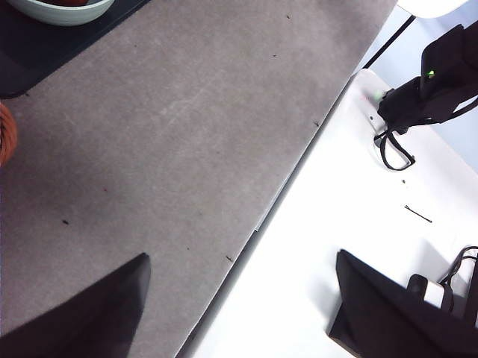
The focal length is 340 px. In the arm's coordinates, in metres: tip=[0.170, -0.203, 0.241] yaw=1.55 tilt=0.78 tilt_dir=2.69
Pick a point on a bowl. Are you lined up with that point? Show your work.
Bowl: pixel (45, 13)
Spot straight below the gripper: (155, 285)
Error right in the picture ≈ -0.120 m
Error up in the picture ≈ 0.221 m
Picture right, in the arm's axes = (cos(yaw), sin(yaw)) = (cos(1.55), sin(1.55)) = (0.021, 1.000)
Picture up, in the arm's axes = (-sin(yaw), cos(yaw)) = (-1.000, 0.021)
Move = error right × picture right + error up × picture up = -0.120 × (0.021, 1.000) + 0.221 × (-1.000, 0.021) = (-0.224, -0.115) m
Target = tip + move = (0.170, -0.203) + (-0.224, -0.115) = (-0.054, -0.318) m
Length of the move = √((-0.224)² + (-0.115)²) = 0.252 m
Lined up (within 0.02 m)? 0.252 ≥ 0.02, so no
